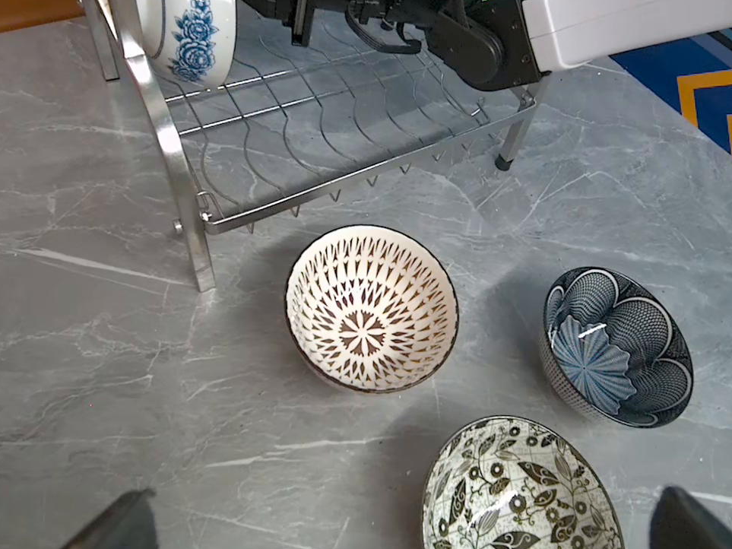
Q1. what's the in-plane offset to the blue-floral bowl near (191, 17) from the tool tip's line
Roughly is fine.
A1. left: 145 millimetres, up: 51 millimetres

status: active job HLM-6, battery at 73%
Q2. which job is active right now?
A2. the active job is HLM-6.

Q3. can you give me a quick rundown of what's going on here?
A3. three patterned bowls sit on a grey marbled surface, one cream and brown, one dark blue and one with a leafy print. behind them is a silver wire rack with a white piece of crockery with blue flowers on it, and part of a black and white robot arm reaches in from the top.

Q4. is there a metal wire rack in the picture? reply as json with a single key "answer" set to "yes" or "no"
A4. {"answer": "yes"}

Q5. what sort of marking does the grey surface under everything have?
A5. pale marble-like veins

